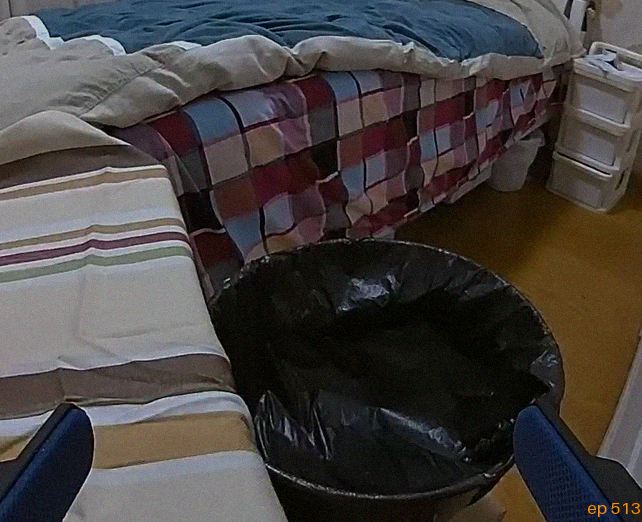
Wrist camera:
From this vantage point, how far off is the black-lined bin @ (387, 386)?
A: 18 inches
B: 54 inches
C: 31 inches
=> A
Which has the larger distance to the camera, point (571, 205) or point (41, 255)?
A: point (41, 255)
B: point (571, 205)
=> B
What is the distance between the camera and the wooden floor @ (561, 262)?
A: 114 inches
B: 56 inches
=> B
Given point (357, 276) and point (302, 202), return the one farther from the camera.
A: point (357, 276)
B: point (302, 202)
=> B
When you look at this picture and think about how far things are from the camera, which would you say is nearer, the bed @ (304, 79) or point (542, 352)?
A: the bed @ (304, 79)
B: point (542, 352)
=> B
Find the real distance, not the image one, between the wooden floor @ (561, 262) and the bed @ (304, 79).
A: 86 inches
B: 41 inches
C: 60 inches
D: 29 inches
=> B
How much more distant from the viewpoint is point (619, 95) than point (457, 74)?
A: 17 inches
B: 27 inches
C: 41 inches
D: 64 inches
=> A
